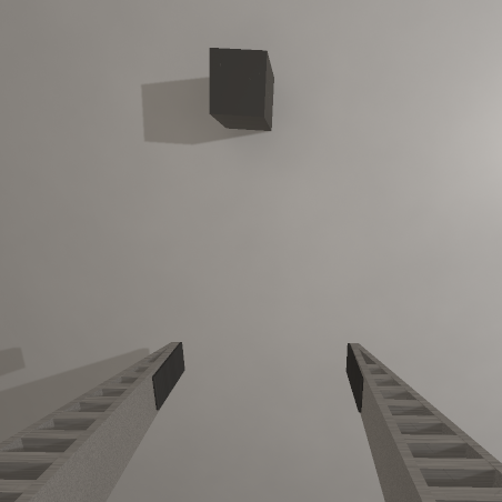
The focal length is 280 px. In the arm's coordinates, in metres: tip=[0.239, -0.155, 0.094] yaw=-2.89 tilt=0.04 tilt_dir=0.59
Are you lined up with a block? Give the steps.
Block: pixel (241, 88)
Spot straight below the gripper: (281, 291)
Error right in the picture: about -0.017 m
Error up in the picture: about 0.123 m
Picture right, in the arm's axes = (cos(yaw), sin(yaw)) = (cos(-2.89), sin(-2.89)) = (-0.969, -0.249)
Picture up, in the arm's axes = (-sin(yaw), cos(yaw)) = (0.249, -0.969)
Move = error right * picture right + error up * picture up = -0.017 * (-0.969, -0.249) + 0.123 * (0.249, -0.969) = (0.047, -0.115) m
Goal = tip + move = (0.239, -0.155) + (0.047, -0.115) = (0.286, -0.270) m
Distance to move = sqrt(0.047^2 + (-0.115)^2) = 0.124 m
Lined up (within 0.02 m)? 0.124 >= 0.02, so no
